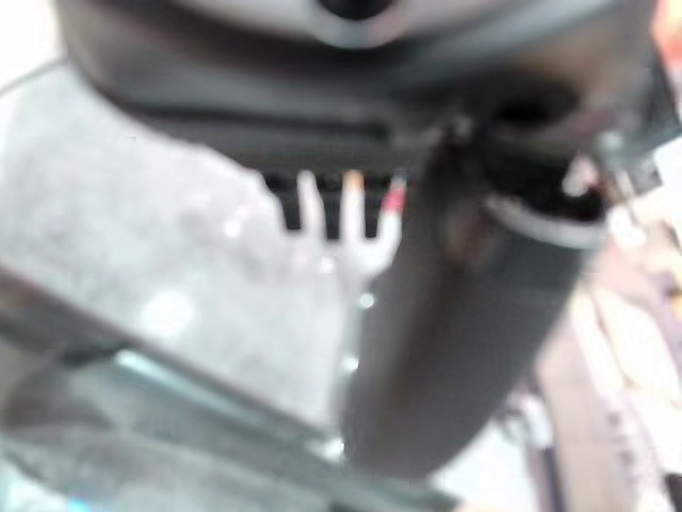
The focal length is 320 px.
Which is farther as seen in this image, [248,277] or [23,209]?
[248,277]

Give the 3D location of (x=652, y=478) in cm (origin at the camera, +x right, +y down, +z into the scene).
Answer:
(103.6, 73.6, 110.9)

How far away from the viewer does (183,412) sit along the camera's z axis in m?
0.24

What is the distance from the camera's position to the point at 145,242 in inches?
21.70

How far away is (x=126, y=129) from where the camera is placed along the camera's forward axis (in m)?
0.60

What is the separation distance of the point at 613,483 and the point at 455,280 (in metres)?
1.66

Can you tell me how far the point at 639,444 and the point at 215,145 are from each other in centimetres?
170.4

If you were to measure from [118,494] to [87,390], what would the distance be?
0.29 meters

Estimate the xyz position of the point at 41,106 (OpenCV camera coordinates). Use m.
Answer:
(-0.517, -0.265, 0.521)

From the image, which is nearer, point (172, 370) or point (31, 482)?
point (172, 370)

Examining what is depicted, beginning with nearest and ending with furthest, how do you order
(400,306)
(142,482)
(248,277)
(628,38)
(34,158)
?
1. (628,38)
2. (400,306)
3. (142,482)
4. (34,158)
5. (248,277)

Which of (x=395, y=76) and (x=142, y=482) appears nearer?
(x=395, y=76)

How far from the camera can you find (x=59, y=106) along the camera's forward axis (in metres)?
0.54

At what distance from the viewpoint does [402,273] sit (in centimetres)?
6.7

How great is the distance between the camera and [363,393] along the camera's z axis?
97 millimetres

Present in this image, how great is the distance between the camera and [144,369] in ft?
0.75

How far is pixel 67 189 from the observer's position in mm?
499

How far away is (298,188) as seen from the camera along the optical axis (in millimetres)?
160

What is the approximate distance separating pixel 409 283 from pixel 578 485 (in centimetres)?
168.4

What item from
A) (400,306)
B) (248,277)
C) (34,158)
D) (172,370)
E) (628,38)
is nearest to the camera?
(628,38)

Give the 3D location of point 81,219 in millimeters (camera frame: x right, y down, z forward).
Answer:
(-424, -75, 497)

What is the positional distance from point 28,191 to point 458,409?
0.65 m

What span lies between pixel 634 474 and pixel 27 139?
1.90 metres
